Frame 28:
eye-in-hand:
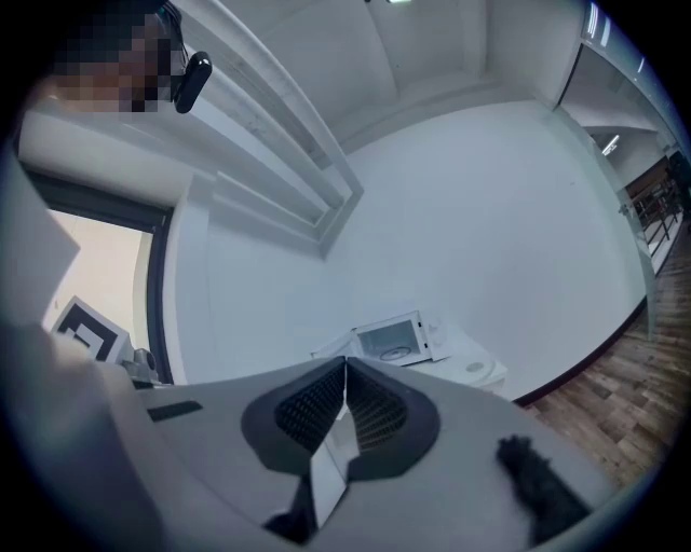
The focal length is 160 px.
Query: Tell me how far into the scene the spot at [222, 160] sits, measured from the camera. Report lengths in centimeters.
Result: 64 centimeters
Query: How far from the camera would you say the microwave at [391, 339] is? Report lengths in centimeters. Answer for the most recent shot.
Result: 92 centimeters
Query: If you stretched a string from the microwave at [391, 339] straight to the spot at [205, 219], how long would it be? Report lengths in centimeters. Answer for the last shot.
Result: 108 centimeters
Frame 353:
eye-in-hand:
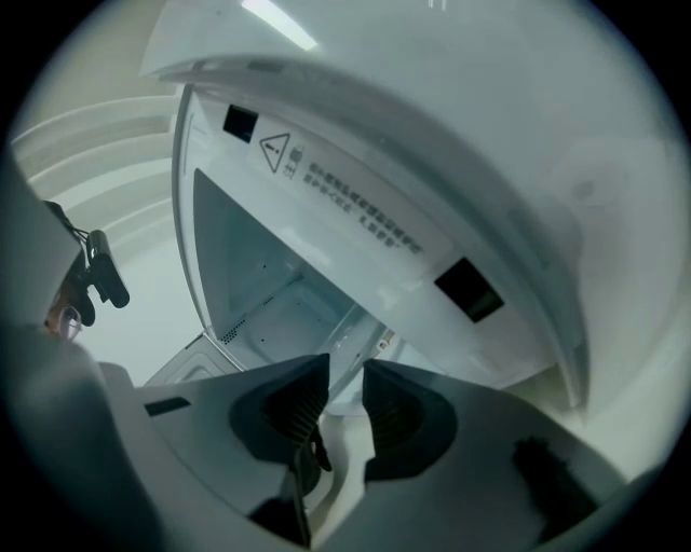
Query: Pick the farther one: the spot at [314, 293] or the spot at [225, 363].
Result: the spot at [314, 293]
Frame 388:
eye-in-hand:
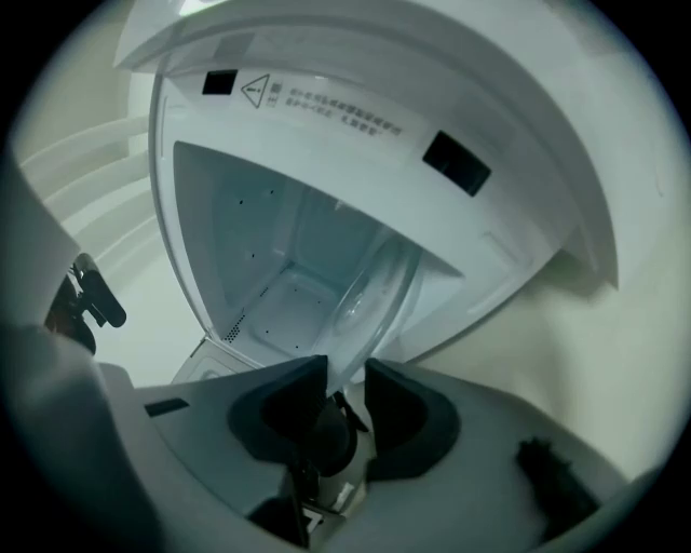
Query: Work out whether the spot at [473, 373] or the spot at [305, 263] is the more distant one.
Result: the spot at [305, 263]
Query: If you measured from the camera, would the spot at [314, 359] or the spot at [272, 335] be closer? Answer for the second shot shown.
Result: the spot at [314, 359]
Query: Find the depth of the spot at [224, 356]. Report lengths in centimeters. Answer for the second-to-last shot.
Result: 23 centimeters
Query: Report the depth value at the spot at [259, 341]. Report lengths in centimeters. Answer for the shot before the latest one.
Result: 28 centimeters
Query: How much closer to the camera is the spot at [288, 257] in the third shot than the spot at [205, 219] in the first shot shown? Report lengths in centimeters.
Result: 7 centimeters
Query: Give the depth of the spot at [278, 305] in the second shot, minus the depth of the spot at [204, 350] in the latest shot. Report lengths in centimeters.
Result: 14 centimeters
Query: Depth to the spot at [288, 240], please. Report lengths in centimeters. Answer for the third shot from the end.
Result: 100 centimeters
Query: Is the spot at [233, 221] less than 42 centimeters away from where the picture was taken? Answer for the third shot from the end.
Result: no
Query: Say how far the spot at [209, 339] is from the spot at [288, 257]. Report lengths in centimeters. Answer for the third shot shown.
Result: 25 centimeters
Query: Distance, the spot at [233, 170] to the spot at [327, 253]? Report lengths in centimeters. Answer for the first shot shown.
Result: 86 centimeters
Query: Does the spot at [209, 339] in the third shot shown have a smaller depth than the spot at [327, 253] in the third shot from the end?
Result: yes
